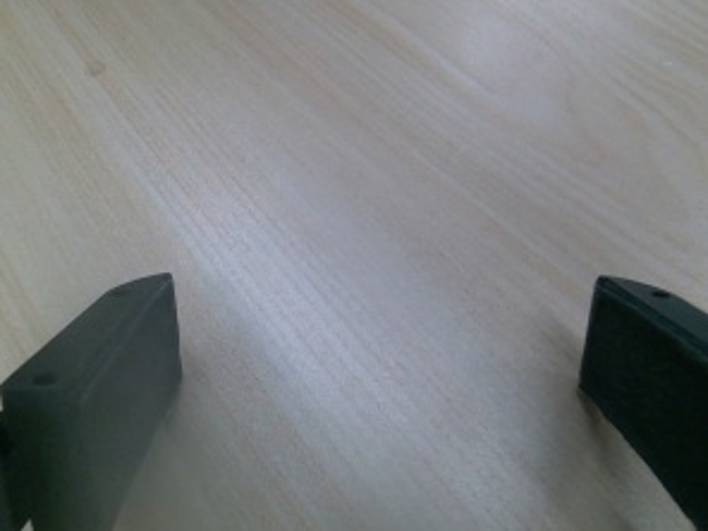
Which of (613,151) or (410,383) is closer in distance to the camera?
(410,383)

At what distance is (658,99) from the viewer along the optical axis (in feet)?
0.473

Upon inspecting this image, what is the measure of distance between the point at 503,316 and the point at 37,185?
0.372 feet

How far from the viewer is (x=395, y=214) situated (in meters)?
0.123

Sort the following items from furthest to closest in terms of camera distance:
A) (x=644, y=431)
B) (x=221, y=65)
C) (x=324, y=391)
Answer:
(x=221, y=65) → (x=324, y=391) → (x=644, y=431)

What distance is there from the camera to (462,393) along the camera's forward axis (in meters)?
0.102

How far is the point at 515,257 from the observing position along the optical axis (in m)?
0.118

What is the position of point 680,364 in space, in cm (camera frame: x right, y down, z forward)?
(4.3, 1.3, 7.0)

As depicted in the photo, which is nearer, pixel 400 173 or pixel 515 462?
pixel 515 462

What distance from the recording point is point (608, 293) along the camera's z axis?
0.276 feet

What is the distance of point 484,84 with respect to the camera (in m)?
0.145

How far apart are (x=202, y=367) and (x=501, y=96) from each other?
105 millimetres

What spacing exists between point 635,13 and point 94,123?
0.162 meters

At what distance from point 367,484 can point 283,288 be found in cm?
4.3

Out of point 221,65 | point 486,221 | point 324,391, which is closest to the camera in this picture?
point 324,391

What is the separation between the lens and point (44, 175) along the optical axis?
125mm

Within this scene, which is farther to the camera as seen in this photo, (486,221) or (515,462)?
(486,221)

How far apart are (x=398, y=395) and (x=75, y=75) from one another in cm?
12.4

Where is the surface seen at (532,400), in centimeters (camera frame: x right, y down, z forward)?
(3.5, 2.6, 10.2)

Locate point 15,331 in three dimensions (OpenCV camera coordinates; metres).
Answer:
(-0.071, 0.014, 0.105)

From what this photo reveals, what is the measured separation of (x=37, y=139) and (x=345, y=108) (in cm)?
8.0

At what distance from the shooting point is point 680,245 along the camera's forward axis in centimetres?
12.1

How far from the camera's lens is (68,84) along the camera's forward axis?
0.140 m
